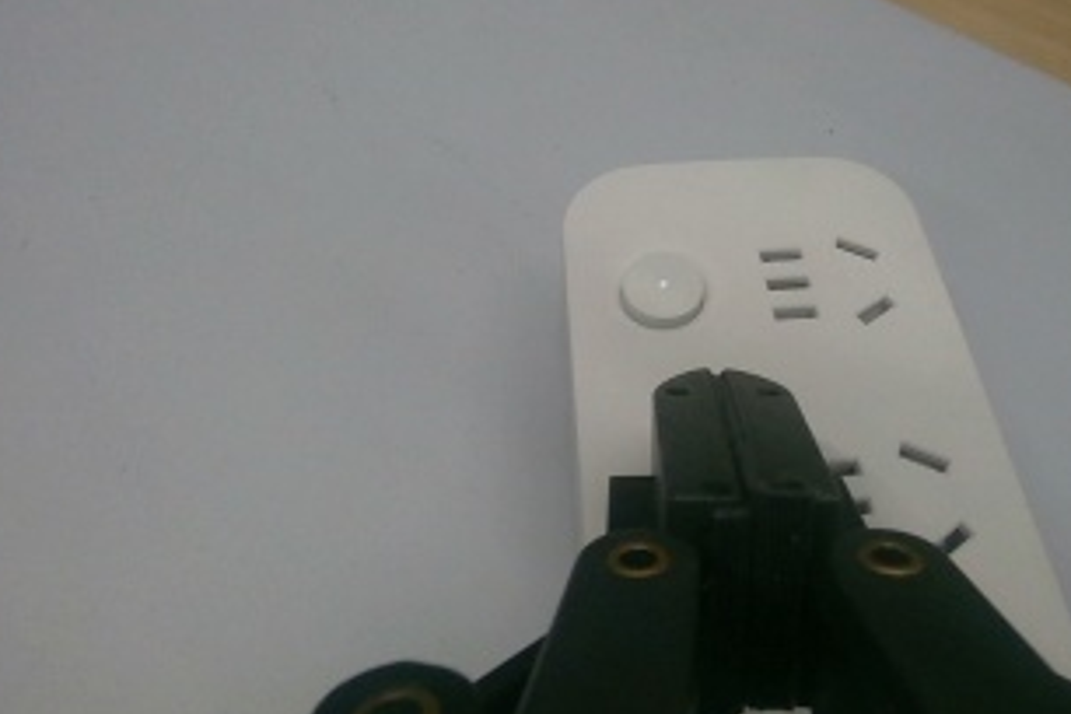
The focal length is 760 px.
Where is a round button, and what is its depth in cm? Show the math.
Location: (663, 292)
Edges: (621, 290), (705, 290)
Size in the image = 705 - 621 = 84 px
Actual size ≈ 1.4 cm
Depth = focal length * actual size / size in the image = 760 * 1.4 / 84 = 12.7 cm
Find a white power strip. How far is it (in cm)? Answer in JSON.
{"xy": [750, 264], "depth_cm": 13.0}
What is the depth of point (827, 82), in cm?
20.5
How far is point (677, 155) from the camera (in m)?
0.19
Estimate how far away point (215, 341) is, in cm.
15.7
